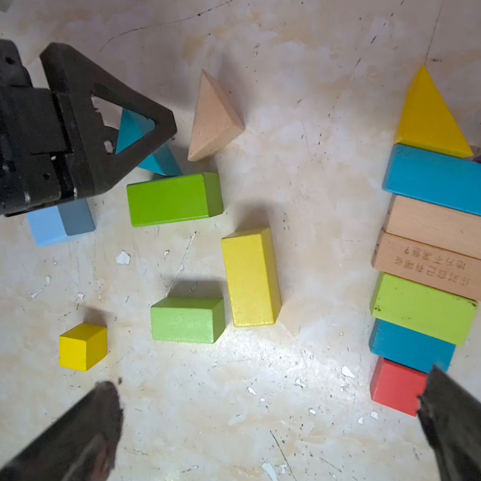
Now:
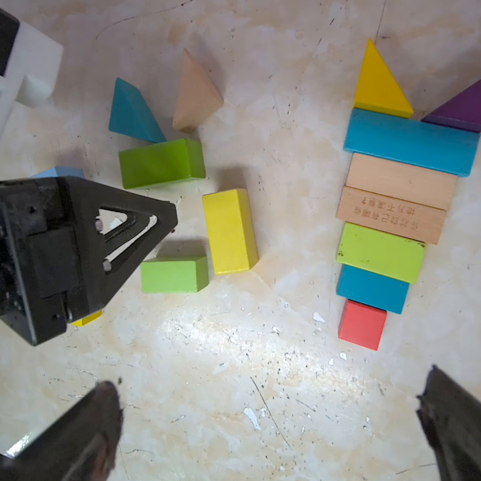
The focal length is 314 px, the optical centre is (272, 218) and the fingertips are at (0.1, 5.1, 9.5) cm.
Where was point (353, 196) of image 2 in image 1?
[394, 244]
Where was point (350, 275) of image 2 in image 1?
[387, 332]
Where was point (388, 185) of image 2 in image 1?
[436, 234]
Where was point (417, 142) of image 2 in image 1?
[474, 187]
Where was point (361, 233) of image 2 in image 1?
[402, 287]
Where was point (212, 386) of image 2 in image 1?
[228, 438]
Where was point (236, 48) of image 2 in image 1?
[260, 67]
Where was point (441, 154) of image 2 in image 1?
out of view
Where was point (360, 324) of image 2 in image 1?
[396, 386]
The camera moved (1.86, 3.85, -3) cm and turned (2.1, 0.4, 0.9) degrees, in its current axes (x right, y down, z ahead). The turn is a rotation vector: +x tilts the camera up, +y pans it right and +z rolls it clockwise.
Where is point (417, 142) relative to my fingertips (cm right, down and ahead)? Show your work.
In image 1: (474, 187)
Lens distortion: small, but non-square pixels can throw off triangulation
Depth by eye ≈ 22.8 cm
Right of the camera ≈ 10.6 cm
Down from the camera ≈ -5.1 cm
From the fingertips = (right, down, depth) − fingertips = (10.6, -5.1, 22.8) − (0.1, 5.1, 9.5) = (10.5, -10.2, 13.3) cm
Between the fingers? no
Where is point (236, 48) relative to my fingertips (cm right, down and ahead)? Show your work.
In image 1: (260, 67)
Lens distortion: small, but non-square pixels can throw off triangulation
Depth by eye ≈ 26.4 cm
Right of the camera ≈ -3.0 cm
Down from the camera ≈ -13.3 cm
From the fingertips = (right, down, depth) − fingertips = (-3.0, -13.3, 26.4) − (0.1, 5.1, 9.5) = (-3.1, -18.4, 16.9) cm
Between the fingers? no
